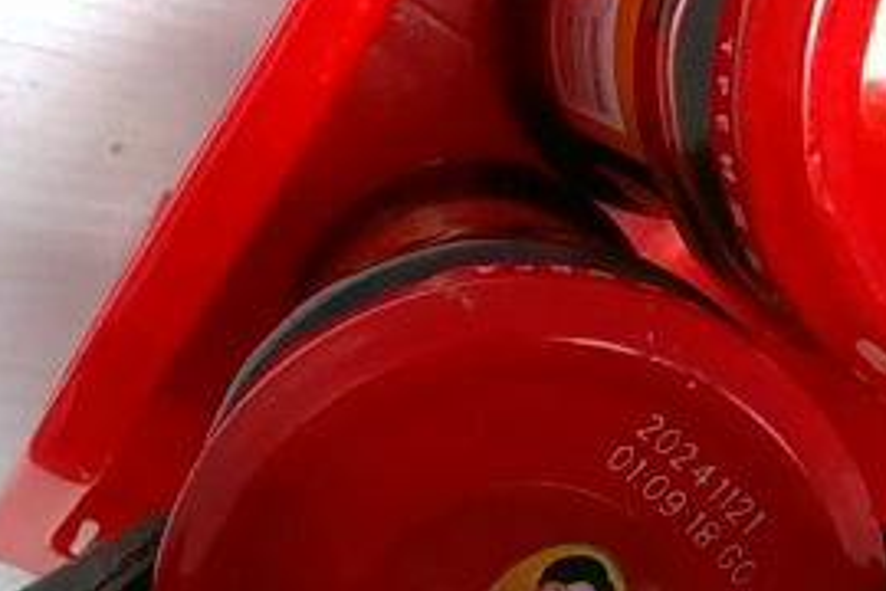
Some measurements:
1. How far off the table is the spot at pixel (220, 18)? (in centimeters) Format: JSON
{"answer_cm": 0.0}
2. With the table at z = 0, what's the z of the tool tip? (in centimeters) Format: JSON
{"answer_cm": 10.1}
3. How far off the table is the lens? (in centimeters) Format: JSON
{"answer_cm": 23.5}
